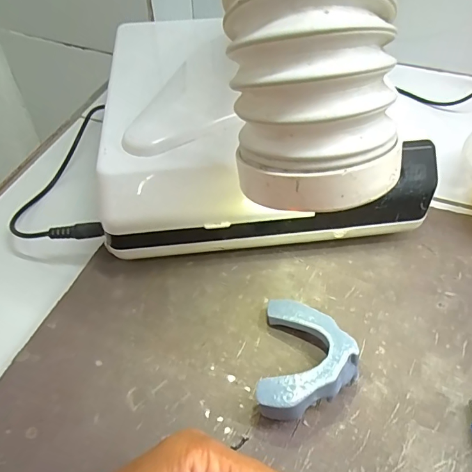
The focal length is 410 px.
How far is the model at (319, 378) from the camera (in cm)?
21.1
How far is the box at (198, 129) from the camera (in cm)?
28.3
